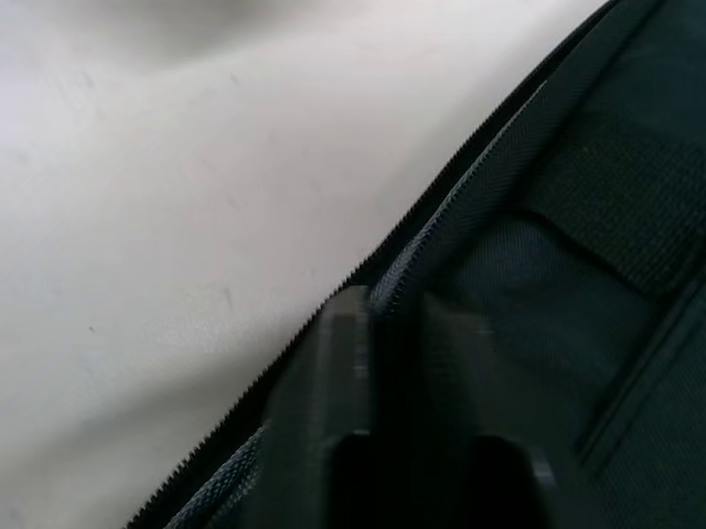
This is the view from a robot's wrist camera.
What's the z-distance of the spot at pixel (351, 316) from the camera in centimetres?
I'd say 7.8 cm.
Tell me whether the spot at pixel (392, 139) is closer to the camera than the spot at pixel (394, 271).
No.
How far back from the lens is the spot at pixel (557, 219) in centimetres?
It's about 10.7 cm away.
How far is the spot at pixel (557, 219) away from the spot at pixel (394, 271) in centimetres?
Straight line: 4.4 cm.
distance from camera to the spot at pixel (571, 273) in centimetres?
10.5 cm.
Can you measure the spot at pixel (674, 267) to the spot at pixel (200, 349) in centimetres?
Estimated: 11.8 cm.
